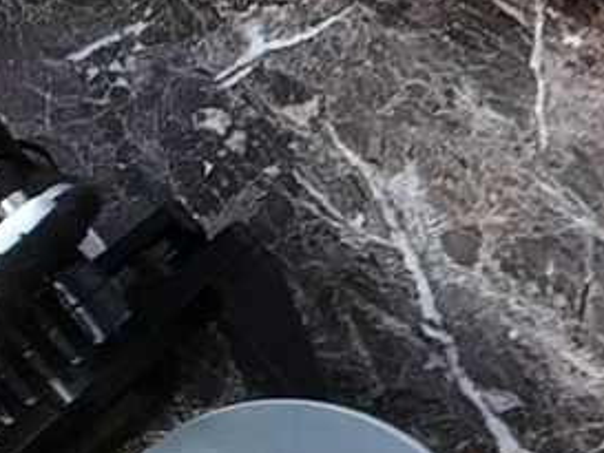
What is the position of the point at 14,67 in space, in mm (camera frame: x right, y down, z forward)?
(-132, -72, 326)

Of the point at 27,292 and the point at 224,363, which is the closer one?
the point at 27,292

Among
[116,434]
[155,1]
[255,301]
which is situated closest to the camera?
[255,301]

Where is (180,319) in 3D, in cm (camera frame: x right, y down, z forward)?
(-3.3, 2.5, 20.0)

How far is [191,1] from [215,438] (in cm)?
24.0

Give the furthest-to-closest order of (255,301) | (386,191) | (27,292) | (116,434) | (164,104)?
(164,104)
(386,191)
(116,434)
(255,301)
(27,292)

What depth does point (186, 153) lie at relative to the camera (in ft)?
0.978

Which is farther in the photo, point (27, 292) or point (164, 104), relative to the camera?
point (164, 104)

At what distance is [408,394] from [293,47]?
0.514 feet

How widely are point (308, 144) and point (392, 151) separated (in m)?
0.033

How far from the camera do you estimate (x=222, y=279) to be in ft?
0.652

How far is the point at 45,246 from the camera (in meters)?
0.121

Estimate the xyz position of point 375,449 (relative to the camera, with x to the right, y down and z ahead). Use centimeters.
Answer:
(1.4, 4.5, 14.6)

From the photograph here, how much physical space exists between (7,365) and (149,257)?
8.3 centimetres

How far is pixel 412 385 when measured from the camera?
250mm

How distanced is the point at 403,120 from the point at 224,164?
73 millimetres

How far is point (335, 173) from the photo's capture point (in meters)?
0.290

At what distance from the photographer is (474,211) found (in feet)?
0.916

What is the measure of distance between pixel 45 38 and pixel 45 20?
0.012 m

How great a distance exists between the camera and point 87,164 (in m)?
0.299

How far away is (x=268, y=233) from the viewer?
0.280 metres

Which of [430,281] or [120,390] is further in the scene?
[430,281]

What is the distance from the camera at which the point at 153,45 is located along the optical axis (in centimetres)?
32.6
